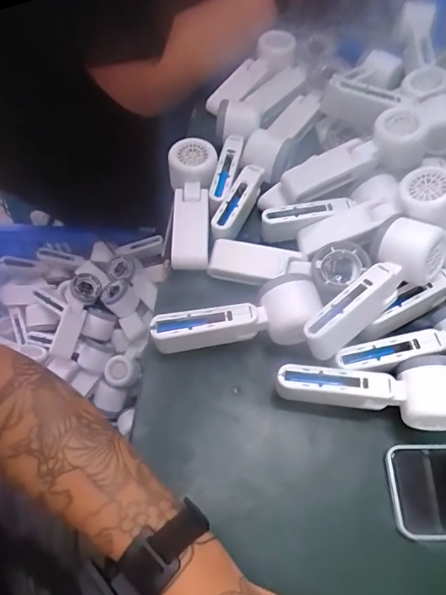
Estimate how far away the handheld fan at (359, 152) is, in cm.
49.5
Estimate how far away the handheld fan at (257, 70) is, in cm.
58.4
